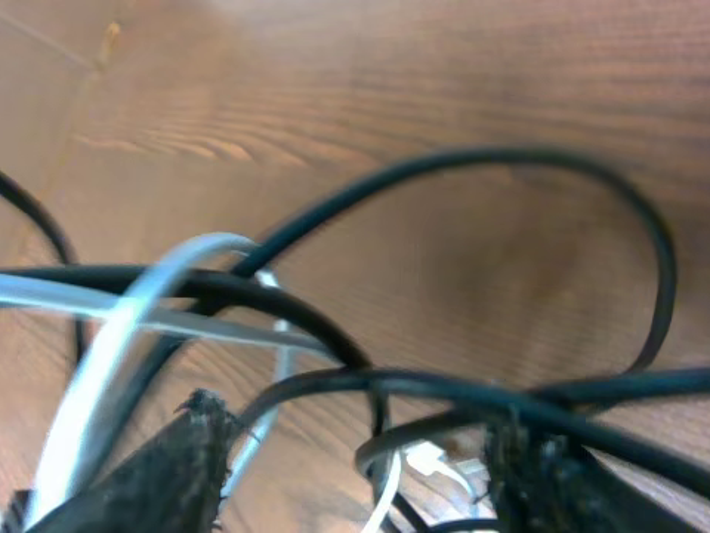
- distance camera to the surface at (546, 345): 229 mm
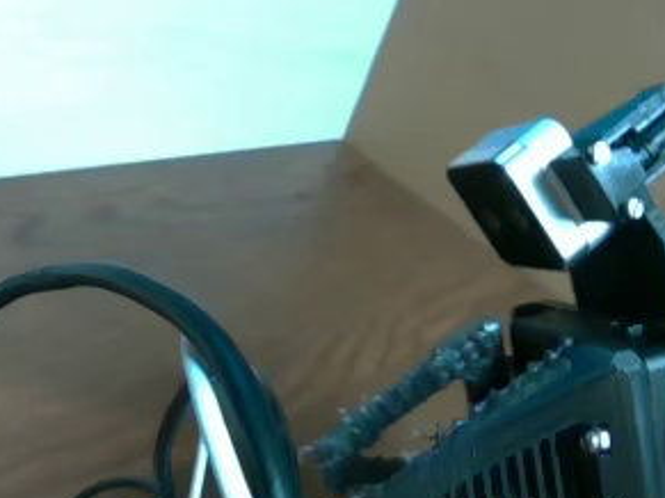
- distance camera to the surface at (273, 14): 827 mm
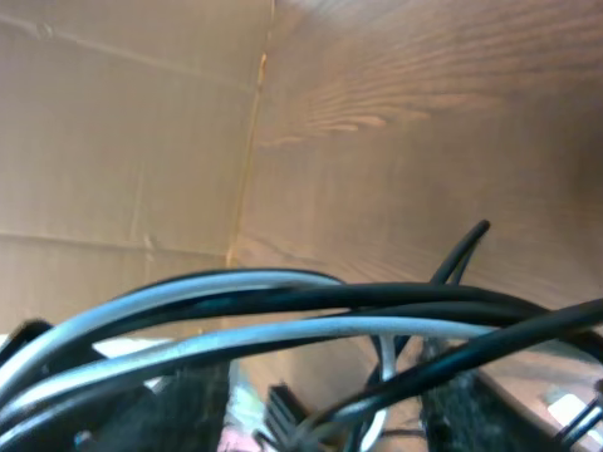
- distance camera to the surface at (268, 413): 615 mm
